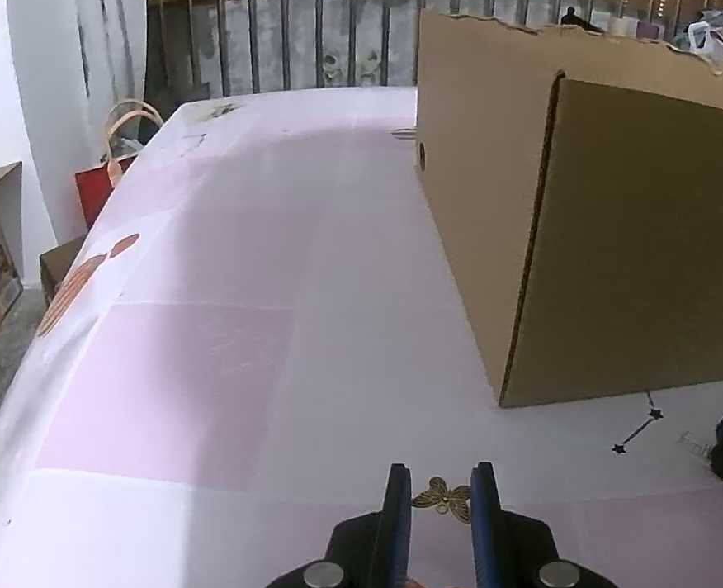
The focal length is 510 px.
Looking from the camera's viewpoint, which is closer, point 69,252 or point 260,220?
point 260,220

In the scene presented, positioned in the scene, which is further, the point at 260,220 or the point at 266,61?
the point at 266,61

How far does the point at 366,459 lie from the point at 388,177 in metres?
0.224

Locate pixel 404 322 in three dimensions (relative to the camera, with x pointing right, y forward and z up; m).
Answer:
(0.018, 0.214, -0.012)

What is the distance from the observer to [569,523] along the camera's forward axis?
0.131 meters

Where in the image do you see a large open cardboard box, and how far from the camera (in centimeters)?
(686, 227), 12.6 centimeters

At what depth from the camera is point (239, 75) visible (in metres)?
2.248

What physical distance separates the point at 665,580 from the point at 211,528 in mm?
139

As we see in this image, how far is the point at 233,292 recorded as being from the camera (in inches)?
9.35

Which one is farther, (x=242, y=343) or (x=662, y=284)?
(x=242, y=343)

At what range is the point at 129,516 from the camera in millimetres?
143

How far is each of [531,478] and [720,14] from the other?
81.39 inches

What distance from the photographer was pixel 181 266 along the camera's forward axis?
0.261m

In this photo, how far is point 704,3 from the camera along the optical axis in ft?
5.737

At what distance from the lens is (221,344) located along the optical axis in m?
0.208

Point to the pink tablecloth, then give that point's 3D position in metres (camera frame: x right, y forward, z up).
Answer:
(172,374), at (-0.078, 0.195, -0.030)

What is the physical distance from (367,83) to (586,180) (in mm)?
2345

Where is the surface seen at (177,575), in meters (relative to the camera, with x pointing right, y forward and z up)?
(-0.058, 0.126, -0.080)

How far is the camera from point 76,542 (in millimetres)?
134

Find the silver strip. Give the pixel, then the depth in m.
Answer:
(694, 441), 0.150 m
